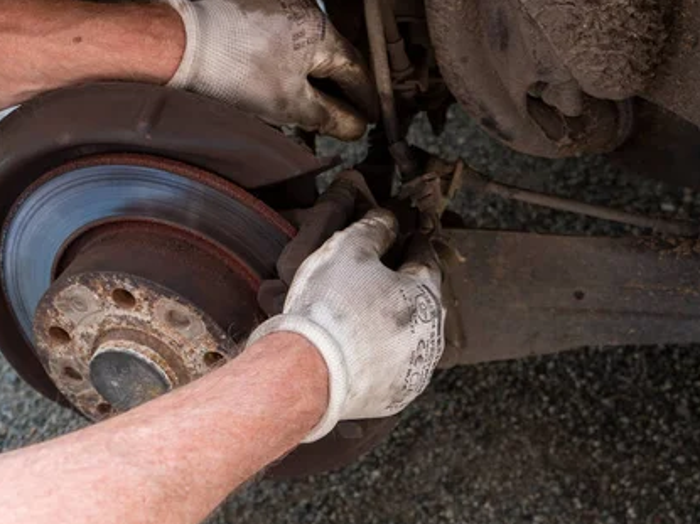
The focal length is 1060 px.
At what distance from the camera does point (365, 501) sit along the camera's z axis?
1387mm

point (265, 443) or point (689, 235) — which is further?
point (689, 235)

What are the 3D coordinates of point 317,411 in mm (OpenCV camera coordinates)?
(-27, 125, 886)

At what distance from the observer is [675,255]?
47.9 inches

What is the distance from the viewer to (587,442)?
1.39 meters

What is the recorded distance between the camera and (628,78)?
3.08ft

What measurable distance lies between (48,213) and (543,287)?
1.87ft

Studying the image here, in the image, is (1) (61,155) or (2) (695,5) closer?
(2) (695,5)

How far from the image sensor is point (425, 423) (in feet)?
4.76

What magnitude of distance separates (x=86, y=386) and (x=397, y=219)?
374 millimetres

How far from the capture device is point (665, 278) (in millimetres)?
1222

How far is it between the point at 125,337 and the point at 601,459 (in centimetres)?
66

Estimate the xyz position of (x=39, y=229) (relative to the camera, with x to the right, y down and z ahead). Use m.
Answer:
(-0.32, -0.03, 1.10)

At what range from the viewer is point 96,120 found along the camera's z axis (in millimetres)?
994

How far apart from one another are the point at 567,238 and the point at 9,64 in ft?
2.11

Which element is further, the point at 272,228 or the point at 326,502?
the point at 326,502

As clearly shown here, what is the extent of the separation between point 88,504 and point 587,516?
0.80 metres

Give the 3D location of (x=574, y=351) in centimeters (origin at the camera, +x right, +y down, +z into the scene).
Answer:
(31, 12, 149)

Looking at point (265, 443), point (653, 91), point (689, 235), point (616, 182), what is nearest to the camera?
point (265, 443)

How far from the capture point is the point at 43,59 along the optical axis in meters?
1.03

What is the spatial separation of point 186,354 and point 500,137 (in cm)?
42

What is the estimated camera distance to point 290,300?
3.09ft

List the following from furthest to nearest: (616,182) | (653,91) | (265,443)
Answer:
1. (616,182)
2. (653,91)
3. (265,443)
